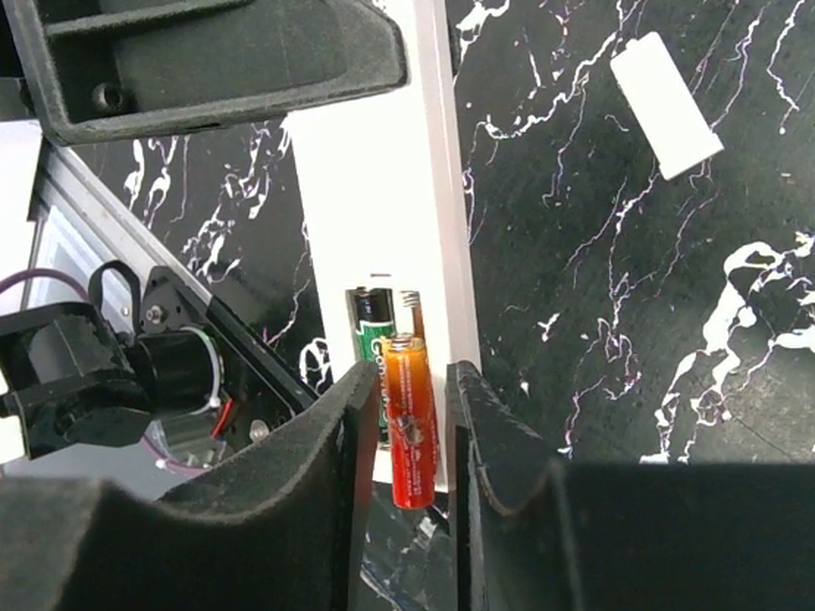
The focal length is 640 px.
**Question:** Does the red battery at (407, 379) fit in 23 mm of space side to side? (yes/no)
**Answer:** Yes

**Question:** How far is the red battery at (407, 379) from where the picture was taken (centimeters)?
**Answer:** Around 15.2 cm

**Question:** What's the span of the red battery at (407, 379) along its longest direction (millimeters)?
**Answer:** Around 43 mm

